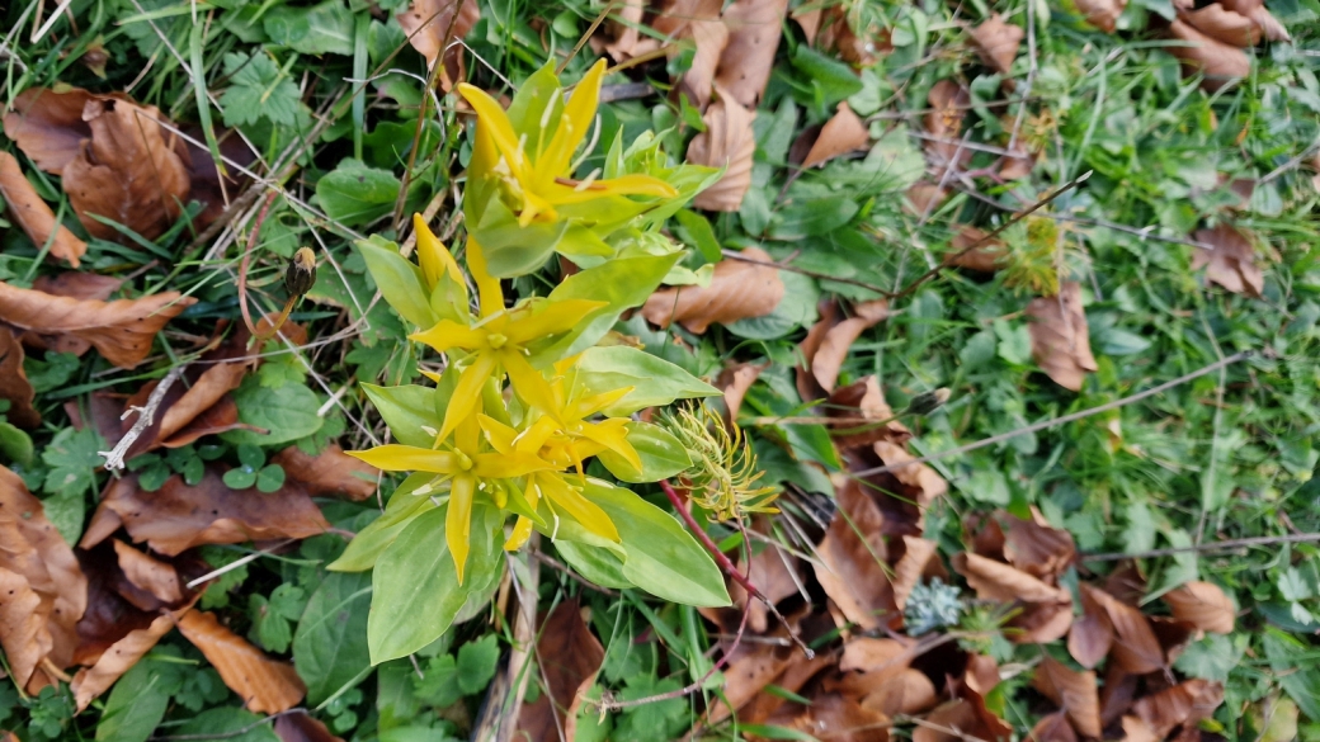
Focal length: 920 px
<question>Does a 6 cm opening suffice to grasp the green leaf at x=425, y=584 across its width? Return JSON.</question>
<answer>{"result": true}</answer>
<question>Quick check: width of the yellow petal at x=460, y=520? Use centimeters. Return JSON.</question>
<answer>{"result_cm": 0.7}</answer>
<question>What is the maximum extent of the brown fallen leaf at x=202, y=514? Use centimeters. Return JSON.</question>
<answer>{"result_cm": 9.1}</answer>
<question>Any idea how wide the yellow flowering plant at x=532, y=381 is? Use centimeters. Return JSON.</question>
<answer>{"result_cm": 9.7}</answer>
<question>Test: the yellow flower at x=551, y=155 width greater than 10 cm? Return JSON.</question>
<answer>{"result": false}</answer>
